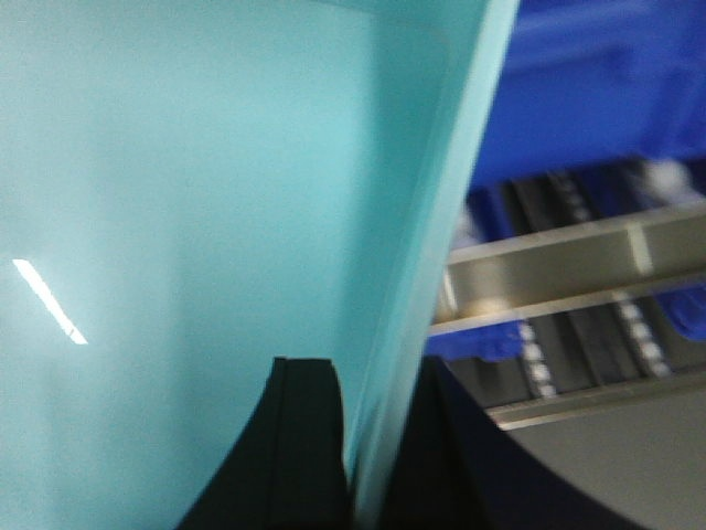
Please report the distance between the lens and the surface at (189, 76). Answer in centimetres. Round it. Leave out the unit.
16
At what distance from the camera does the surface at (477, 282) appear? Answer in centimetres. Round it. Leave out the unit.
41
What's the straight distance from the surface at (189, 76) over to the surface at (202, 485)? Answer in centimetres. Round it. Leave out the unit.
13
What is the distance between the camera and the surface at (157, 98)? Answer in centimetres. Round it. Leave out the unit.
16
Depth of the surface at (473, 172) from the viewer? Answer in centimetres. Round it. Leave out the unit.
37
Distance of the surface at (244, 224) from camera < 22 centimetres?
yes
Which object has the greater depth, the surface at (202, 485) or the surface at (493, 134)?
surface at (493, 134)
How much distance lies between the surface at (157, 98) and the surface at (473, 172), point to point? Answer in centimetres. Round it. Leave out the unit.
25
